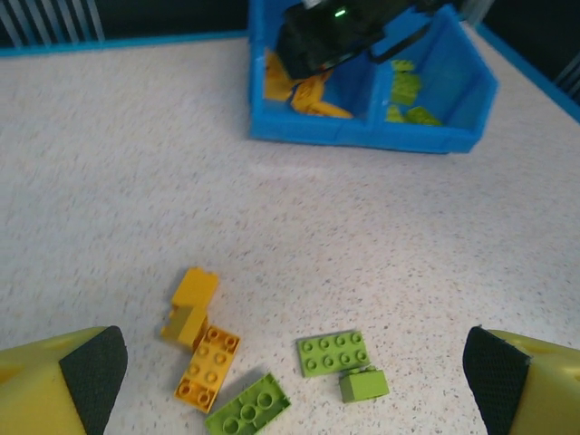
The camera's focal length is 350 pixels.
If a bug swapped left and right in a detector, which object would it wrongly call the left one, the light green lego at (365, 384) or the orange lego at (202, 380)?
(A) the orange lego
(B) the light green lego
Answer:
B
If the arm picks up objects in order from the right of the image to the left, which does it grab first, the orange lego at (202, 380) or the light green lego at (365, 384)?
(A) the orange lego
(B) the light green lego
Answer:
B
